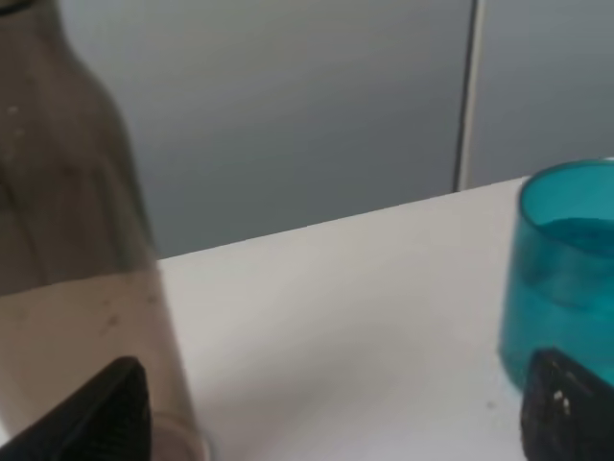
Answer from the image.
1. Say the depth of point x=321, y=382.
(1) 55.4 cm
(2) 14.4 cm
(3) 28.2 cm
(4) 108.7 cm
3
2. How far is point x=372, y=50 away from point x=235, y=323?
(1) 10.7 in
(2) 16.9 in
1
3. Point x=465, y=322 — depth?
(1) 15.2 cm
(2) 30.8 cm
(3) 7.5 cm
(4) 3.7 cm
2
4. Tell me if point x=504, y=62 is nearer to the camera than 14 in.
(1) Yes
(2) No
2
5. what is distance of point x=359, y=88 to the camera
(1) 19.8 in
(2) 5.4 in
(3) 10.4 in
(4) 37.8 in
1
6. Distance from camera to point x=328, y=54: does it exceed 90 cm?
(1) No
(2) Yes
1
